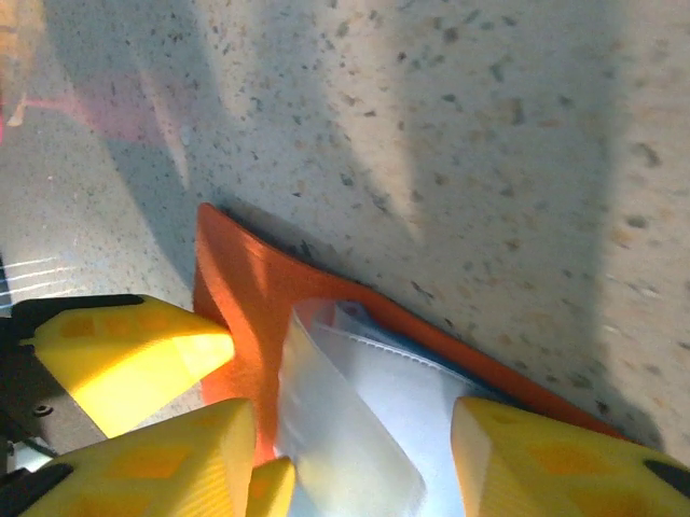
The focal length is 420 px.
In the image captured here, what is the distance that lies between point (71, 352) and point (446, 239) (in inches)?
4.72

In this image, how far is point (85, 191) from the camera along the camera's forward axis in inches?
9.69

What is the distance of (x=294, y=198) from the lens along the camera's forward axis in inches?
4.87

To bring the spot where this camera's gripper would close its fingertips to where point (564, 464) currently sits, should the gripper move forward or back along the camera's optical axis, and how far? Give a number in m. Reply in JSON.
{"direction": "back", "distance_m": 0.026}

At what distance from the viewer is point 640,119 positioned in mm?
65

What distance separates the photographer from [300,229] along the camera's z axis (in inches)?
4.92

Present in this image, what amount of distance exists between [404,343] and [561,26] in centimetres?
7.1

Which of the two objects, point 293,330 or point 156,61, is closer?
point 293,330

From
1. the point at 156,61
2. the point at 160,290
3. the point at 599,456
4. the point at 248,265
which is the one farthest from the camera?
the point at 160,290

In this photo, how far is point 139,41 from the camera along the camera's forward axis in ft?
0.541

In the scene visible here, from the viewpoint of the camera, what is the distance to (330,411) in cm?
10.7

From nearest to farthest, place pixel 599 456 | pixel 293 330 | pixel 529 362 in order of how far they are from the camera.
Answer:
pixel 599 456
pixel 529 362
pixel 293 330

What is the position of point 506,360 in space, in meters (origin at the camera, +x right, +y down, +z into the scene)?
(0.034, 0.021, 0.090)

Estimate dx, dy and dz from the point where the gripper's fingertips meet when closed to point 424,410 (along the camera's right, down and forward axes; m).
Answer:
(0.017, 0.000, 0.006)

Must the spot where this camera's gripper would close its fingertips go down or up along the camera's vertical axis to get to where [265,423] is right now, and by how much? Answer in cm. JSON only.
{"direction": "down", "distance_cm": 2.5}

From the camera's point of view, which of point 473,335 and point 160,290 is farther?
point 160,290

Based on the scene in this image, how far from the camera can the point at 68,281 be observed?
1.042 feet

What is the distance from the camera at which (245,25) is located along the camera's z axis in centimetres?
12.1

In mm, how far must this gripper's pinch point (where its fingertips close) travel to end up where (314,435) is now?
26

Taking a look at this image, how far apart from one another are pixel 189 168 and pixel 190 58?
39 millimetres

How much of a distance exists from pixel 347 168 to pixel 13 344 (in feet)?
0.372

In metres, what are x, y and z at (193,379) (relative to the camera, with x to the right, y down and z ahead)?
(-0.058, 0.044, 0.159)

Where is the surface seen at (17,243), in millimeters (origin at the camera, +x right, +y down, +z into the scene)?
(-326, -19, 414)

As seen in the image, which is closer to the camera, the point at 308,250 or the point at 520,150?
the point at 520,150

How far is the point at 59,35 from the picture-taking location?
219 mm

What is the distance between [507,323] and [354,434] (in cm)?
4.6
